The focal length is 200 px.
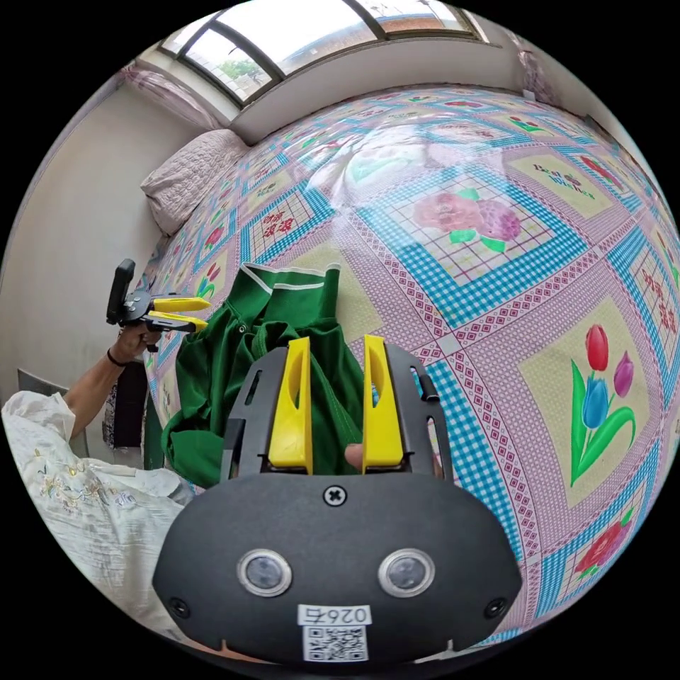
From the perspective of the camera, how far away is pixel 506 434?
0.509 ft

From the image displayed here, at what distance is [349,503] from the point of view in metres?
0.043

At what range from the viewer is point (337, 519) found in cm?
3.9

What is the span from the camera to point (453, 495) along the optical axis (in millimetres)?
42

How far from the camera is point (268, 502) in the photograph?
4.2 cm

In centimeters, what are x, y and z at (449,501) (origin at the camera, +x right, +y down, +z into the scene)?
(3.0, 4.4, 4.1)

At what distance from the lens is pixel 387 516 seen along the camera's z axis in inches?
1.55

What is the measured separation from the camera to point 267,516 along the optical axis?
0.127ft

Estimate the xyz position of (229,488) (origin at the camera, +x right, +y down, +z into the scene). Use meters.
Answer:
(-0.033, 0.042, 0.044)

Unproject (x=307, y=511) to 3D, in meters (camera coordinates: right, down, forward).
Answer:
(-0.009, 0.044, 0.041)

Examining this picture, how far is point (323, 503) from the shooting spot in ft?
0.141

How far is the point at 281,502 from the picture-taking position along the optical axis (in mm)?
42
